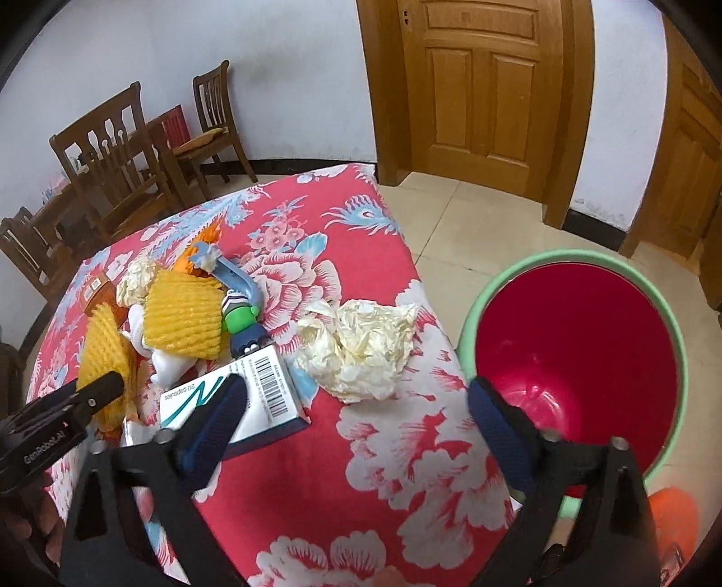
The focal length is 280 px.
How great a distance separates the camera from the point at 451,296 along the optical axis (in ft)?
2.922

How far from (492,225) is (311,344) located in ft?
3.958

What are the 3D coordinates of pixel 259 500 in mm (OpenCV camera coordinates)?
(-53, 108, 114)

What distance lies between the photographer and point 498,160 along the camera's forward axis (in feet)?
3.810

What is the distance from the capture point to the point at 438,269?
38.47 inches

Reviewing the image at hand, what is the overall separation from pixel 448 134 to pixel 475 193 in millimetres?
341

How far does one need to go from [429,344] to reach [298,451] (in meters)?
0.100

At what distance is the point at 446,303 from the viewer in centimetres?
87.6

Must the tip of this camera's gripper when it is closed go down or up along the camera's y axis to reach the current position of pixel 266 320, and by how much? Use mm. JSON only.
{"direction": "up", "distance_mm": 21}

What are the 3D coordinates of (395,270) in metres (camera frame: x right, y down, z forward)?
(0.029, -0.022, 0.211)

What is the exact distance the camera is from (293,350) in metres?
0.175

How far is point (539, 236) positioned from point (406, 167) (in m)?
0.806

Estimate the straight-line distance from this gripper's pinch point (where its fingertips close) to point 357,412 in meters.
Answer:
0.030

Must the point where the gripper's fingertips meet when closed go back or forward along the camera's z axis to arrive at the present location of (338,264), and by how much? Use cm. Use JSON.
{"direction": "forward", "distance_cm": 9.5}

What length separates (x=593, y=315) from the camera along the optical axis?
0.776 ft

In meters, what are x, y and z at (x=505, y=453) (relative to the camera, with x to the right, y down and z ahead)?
(0.047, 0.050, 0.071)

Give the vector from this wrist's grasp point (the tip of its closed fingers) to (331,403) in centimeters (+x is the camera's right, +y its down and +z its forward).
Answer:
(-1.6, 2.3, 2.0)

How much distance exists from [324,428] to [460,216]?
122.2 cm

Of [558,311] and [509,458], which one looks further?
[558,311]

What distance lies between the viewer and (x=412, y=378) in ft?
0.503

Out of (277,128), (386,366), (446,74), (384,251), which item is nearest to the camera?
(386,366)

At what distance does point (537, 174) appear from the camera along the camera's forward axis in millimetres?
1092

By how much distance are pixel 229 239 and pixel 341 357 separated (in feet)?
0.727

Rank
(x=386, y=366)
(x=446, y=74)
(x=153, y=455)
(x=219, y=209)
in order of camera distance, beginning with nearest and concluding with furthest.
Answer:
(x=153, y=455)
(x=386, y=366)
(x=219, y=209)
(x=446, y=74)

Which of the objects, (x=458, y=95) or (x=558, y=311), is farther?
(x=458, y=95)

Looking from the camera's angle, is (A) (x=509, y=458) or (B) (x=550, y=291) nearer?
(A) (x=509, y=458)

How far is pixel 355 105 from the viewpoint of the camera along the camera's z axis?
1140mm
